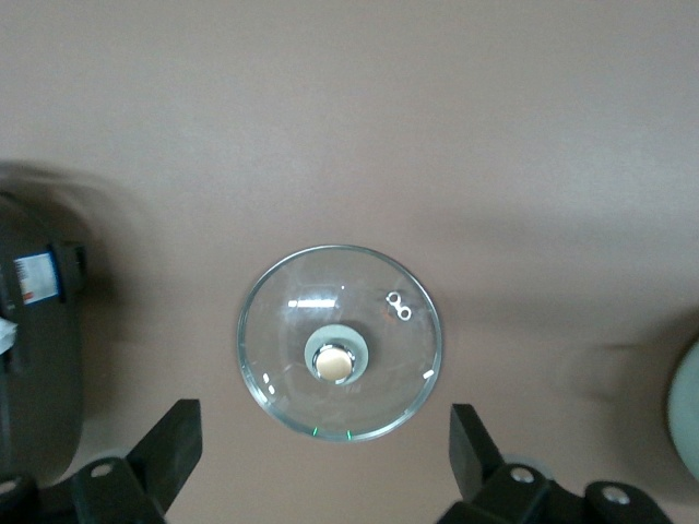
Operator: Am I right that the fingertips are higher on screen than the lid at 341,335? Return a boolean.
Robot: false
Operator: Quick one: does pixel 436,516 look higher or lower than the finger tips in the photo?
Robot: lower
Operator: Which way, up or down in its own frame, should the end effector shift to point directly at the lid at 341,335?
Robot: down
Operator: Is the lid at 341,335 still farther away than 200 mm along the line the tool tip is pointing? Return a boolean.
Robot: true
